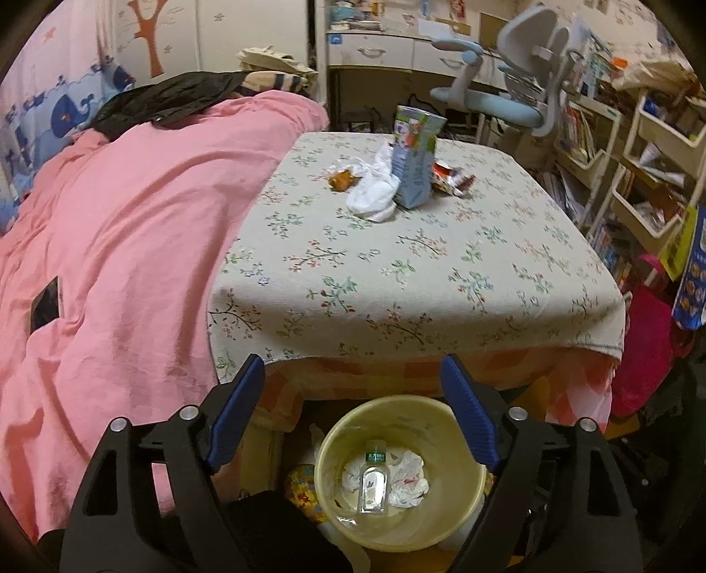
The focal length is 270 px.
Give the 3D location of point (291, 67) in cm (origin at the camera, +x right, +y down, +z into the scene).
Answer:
(-24.9, -91.8, 84.9)

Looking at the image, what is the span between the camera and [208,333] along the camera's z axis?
0.22 m

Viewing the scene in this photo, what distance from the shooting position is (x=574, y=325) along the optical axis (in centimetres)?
24.7

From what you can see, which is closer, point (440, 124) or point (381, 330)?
point (381, 330)

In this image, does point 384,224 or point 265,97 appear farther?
point 265,97

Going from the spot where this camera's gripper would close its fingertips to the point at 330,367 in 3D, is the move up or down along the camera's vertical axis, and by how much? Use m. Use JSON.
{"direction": "down", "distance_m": 0.075}

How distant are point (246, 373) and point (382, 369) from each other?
27.1 centimetres

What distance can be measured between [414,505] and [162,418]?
18.83 inches

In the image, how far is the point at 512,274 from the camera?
0.827 feet

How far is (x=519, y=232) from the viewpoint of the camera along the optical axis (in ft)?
1.02

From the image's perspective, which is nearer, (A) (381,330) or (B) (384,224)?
(A) (381,330)

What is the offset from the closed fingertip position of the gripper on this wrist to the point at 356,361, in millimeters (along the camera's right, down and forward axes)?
(7, 58, 196)

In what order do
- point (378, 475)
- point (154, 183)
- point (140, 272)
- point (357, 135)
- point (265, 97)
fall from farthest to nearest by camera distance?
point (265, 97)
point (357, 135)
point (378, 475)
point (154, 183)
point (140, 272)

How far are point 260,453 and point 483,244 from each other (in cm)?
45.6

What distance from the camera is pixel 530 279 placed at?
247 mm

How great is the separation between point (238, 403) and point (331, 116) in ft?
5.24

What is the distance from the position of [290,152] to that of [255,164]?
3.83 inches

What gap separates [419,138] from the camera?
27.5 centimetres

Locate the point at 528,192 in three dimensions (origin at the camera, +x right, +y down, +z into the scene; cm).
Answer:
(33.0, -17.4, 40.5)

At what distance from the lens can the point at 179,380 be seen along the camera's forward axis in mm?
177

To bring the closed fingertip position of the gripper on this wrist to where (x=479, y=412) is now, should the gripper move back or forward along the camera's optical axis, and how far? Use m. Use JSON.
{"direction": "back", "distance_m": 0.056}

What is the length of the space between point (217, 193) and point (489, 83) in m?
1.49

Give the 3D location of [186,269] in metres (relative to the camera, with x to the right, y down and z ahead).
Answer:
(-0.156, -0.015, 0.224)

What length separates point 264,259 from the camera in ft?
0.84

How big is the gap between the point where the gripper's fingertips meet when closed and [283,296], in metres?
0.12

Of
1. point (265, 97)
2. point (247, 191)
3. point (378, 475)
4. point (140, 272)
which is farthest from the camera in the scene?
point (265, 97)

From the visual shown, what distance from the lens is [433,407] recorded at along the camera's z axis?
0.33 metres
